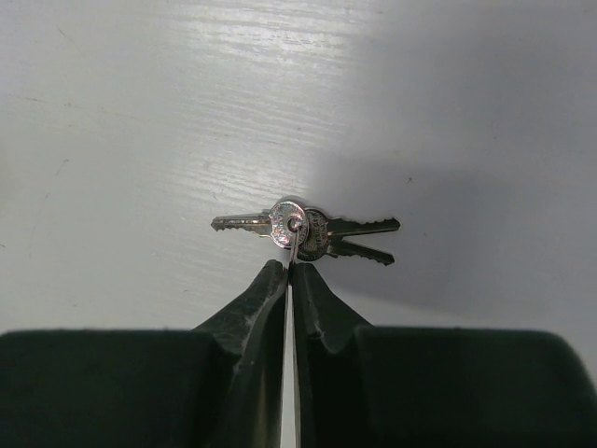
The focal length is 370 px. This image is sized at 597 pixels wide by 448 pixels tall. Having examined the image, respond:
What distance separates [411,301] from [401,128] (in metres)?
0.073

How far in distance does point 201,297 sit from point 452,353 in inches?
6.31

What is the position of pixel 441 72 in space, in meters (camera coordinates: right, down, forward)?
(0.048, -0.049, 0.120)

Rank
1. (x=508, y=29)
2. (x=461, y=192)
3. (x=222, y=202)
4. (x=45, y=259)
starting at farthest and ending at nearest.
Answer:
(x=45, y=259) → (x=222, y=202) → (x=461, y=192) → (x=508, y=29)

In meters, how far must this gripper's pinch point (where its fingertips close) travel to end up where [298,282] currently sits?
0.038

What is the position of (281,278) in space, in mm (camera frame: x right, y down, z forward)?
(-5, 18, 117)

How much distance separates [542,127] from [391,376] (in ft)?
0.408

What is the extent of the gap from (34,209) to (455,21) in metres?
0.200

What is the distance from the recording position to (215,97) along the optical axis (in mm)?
139

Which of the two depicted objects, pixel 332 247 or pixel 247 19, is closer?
pixel 247 19

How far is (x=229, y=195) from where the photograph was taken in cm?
15.4

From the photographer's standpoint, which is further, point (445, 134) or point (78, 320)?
point (78, 320)

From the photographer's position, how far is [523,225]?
0.134 m

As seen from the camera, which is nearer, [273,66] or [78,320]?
[273,66]

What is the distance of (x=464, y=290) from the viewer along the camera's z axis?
14.9 centimetres

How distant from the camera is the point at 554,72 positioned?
11.4 cm

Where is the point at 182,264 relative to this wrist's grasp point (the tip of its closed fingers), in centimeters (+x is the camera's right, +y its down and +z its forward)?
(-5.1, 0.2, 2.4)

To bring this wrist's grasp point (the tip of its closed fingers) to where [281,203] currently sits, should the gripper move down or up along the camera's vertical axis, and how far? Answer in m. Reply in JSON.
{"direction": "up", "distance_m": 0.026}

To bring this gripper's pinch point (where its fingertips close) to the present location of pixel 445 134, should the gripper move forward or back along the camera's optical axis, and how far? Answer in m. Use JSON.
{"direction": "back", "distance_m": 0.022}

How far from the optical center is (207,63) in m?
0.135

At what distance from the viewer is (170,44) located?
0.135m

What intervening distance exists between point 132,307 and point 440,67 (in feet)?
0.586

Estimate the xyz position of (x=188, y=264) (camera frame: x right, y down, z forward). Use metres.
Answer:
(-0.050, 0.020, 0.172)

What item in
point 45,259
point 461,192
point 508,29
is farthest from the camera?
point 45,259

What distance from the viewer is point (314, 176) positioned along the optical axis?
0.143 m

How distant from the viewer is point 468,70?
11.8 cm

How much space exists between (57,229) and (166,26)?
11.4 cm
